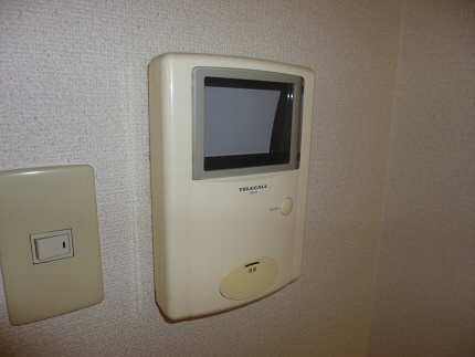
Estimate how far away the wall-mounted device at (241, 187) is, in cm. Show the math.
Edge pixels: (229, 56), (229, 310)
Real span: about 24.4 cm
Apparent span = 310 - 56 = 254 px
Focal length: about 330 px
Depth = focal length * real span / apparent span = 330 * 24.4 / 254 = 31.7 cm
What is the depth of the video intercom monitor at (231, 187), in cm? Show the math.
Edge pixels: (229, 56), (229, 310)
Real span: about 24.4 cm
Apparent span = 310 - 56 = 254 px
Depth = focal length * real span / apparent span = 330 * 24.4 / 254 = 31.7 cm
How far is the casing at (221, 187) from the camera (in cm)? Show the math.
Edge pixels: (229, 56), (229, 310)
Real span: about 24.4 cm
Apparent span = 310 - 56 = 254 px
Depth = focal length * real span / apparent span = 330 * 24.4 / 254 = 31.7 cm
